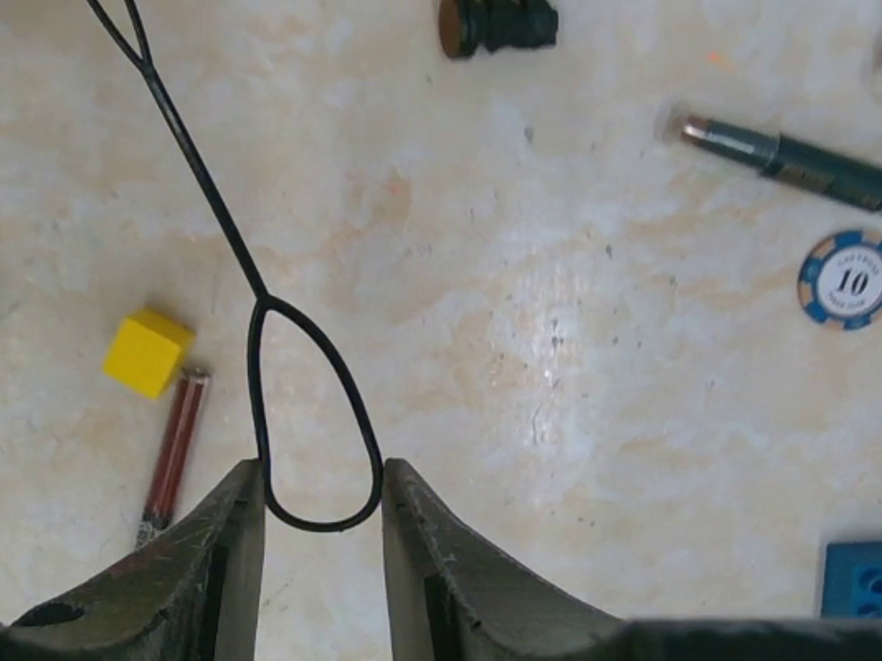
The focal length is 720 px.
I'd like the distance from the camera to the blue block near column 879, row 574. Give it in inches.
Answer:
I'd estimate 11.7 in.
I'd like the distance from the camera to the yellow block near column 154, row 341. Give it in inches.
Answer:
I'd estimate 10.9 in.
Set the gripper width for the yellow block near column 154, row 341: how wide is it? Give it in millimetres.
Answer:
Roughly 27 mm.
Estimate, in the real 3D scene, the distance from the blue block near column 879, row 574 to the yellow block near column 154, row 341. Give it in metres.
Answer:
About 0.316 m apart.
